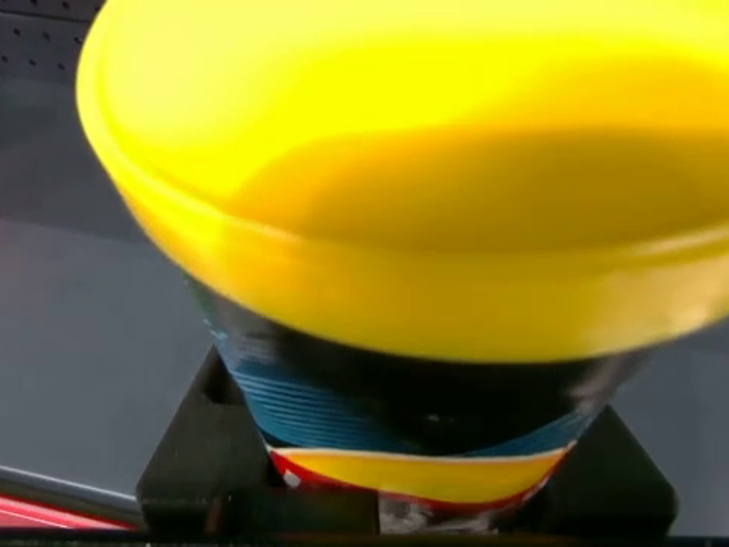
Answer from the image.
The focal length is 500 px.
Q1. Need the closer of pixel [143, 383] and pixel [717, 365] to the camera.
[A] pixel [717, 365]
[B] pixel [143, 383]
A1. [B]

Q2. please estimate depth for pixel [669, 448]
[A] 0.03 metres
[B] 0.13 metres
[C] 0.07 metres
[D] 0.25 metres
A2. [D]

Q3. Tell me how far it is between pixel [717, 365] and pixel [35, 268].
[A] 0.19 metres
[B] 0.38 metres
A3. [B]

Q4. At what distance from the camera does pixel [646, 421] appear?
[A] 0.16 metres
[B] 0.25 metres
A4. [B]

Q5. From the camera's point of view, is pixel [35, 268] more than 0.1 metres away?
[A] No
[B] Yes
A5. [B]

